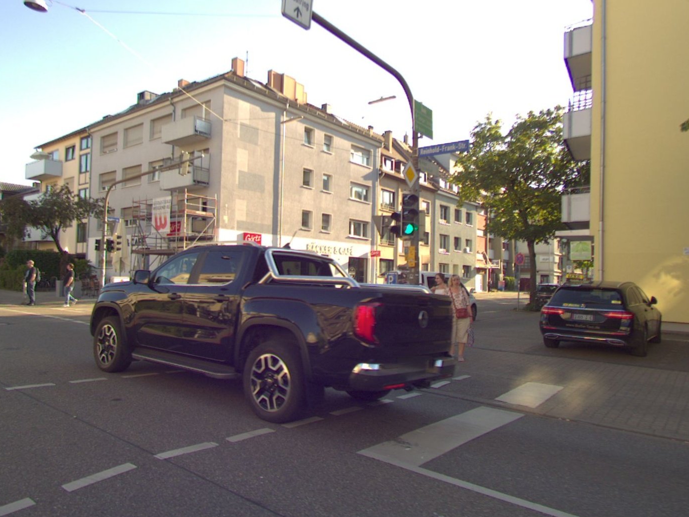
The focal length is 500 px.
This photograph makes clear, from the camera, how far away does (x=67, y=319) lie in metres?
13.2

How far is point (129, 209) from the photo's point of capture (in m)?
33.9

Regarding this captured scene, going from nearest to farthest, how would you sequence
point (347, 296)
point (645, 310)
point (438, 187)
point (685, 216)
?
point (347, 296) < point (645, 310) < point (685, 216) < point (438, 187)

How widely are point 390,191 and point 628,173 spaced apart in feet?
90.9

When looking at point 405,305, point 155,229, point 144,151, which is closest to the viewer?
point 405,305

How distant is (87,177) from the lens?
124ft

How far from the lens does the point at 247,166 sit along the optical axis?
29.5m

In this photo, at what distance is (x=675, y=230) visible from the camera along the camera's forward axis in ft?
51.2

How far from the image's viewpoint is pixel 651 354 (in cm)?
1047

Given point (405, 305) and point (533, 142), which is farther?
point (533, 142)

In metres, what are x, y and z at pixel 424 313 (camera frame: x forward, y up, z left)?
(3.97, -0.42, -0.61)

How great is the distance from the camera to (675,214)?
51.2 feet

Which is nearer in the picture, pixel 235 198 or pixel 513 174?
pixel 513 174

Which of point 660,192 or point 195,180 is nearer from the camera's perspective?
point 660,192

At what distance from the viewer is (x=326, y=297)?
176 inches

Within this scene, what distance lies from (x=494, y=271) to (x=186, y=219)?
53300mm

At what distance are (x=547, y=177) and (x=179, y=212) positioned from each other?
18347mm

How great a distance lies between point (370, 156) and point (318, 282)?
3674cm

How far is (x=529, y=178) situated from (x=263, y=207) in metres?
15.0

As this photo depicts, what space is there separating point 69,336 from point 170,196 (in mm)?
17770

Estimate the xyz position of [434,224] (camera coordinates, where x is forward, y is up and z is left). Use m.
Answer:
(49.53, 3.20, -8.60)

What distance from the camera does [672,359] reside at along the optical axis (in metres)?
9.98

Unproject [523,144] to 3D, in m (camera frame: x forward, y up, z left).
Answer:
(24.14, 5.16, -8.25)
